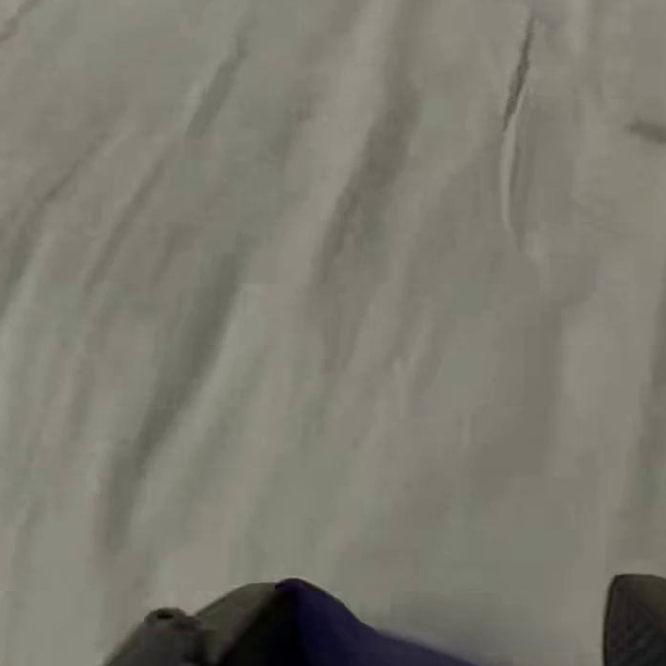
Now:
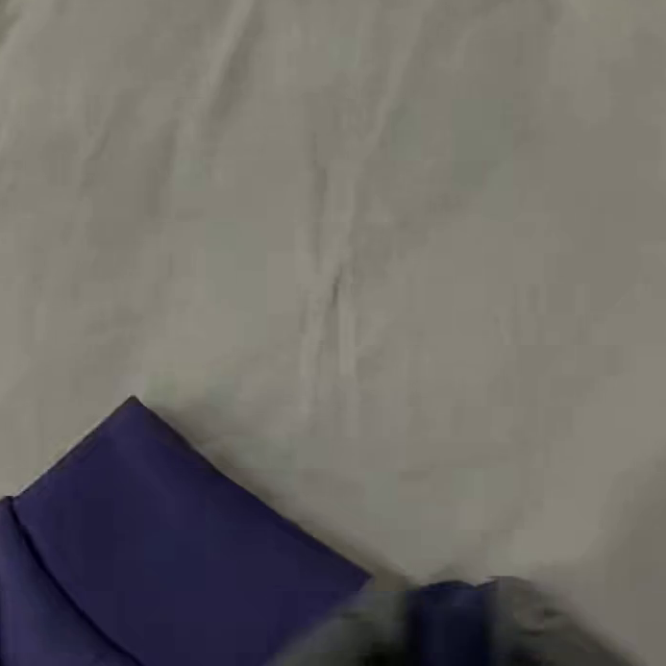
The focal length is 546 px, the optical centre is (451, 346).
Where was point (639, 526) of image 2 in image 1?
out of view
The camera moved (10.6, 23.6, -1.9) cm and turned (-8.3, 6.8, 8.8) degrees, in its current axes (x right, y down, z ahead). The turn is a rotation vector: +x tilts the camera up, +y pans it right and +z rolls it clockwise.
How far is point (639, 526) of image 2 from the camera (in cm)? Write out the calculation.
In image 1: out of view, so can't triangulate
Estimated depth ≈ 12.6 cm
